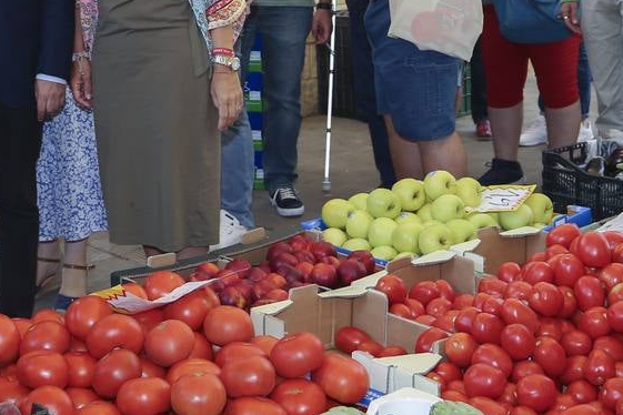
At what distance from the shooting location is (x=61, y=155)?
4.04m

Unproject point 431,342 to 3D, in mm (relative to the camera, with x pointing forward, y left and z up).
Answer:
(2535, -247, -281)

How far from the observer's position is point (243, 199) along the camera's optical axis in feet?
15.3

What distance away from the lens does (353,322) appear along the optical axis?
9.18 feet

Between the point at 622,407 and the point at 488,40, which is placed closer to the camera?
the point at 622,407

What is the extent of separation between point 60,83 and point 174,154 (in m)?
0.37

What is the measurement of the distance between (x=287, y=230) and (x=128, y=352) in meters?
2.98

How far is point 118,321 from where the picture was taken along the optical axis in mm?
2248

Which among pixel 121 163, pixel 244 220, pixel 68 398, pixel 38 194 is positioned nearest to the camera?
pixel 68 398

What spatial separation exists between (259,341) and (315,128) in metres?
5.21

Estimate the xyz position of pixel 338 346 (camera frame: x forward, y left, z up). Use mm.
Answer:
(2722, -57, -315)

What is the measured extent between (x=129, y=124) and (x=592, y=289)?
126 cm

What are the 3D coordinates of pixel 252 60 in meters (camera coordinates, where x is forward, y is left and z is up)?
(5.39, 0.27, 0.68)

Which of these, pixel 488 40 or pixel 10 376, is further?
pixel 488 40

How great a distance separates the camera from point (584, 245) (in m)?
2.76

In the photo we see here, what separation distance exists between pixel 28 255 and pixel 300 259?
0.93 metres

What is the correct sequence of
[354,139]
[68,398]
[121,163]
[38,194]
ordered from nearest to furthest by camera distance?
1. [68,398]
2. [121,163]
3. [38,194]
4. [354,139]

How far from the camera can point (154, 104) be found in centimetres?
309

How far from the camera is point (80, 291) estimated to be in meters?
3.99

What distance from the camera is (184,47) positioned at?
3084mm

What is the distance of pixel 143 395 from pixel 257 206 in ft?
11.3

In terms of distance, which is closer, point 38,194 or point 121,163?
point 121,163

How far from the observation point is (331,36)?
18.6 feet
